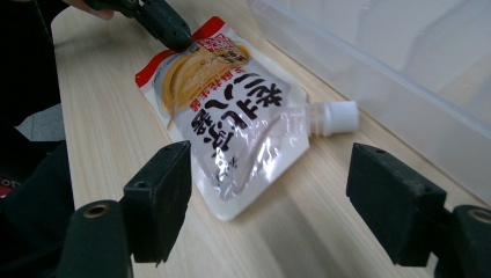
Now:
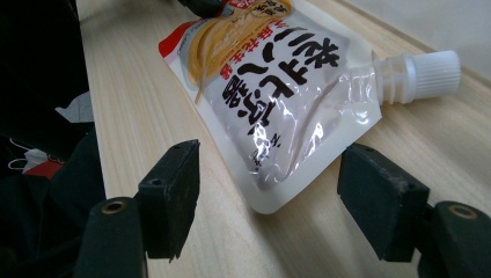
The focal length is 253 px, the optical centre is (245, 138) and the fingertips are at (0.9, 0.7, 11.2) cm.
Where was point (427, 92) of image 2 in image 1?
[339, 129]
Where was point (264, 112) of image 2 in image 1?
[225, 139]
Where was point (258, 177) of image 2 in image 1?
[220, 191]
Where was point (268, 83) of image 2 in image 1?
[228, 117]
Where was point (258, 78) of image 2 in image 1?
[220, 112]
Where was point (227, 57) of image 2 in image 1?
[196, 93]
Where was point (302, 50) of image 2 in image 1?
[254, 92]
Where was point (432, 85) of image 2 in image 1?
[341, 124]
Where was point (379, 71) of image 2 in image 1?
[308, 112]
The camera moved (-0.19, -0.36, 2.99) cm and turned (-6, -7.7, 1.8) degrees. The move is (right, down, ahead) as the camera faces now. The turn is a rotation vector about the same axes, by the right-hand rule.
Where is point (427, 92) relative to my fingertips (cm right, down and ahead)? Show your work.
Same point in image 1: (339, 129)
Lens distortion: small
With the camera's turn undone = (339, 129) rotated by (6, 7.7, -1.8) degrees = (380, 97)
Shift in x = 380 - 427 = -47 px
Pixels from centre = 380 - 245 = 135 px
Depth = (focal length * move right - pixels from centre * move ahead) / shift = (253 * (-0.19) - 135 * 2.99) / (-47) = (-48.07 - 403.65) / (-47) = -451.72 / (-47) = 9.6 cm
Right of the camera = (x - centre x) * depth / focal length = (427 - 245) * 9.6 / 253 = 6.9 cm
Down from the camera = (y - centre y) * depth / focal length = (92 - 138) * 9.6 / 253 = -1.7 cm
From the fingertips = (right, down, depth) - fingertips = (6.9, -1.7, 9.6) - (0.9, 0.7, 11.2) = (6.0, -2.4, -1.6) cm
Between the fingers? no
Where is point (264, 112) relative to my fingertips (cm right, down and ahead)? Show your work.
Same point in image 1: (225, 139)
Lens distortion: small
With the camera's turn undone = (225, 139) rotated by (6, 7.7, -1.8) degrees = (259, 112)
Shift in x = 259 - 264 = -5 px, too small to triangulate
Estimated depth ≈ 11.4 cm
Right of the camera = (x - centre x) * depth / focal length = (264 - 245) * 11.4 / 253 = 0.9 cm
Down from the camera = (y - centre y) * depth / focal length = (112 - 138) * 11.4 / 253 = -1.2 cm
From the fingertips = (right, down, depth) - fingertips = (0.9, -1.2, 11.4) - (0.9, 0.7, 11.2) = (0.0, -1.9, 0.2) cm
Between the fingers? maybe
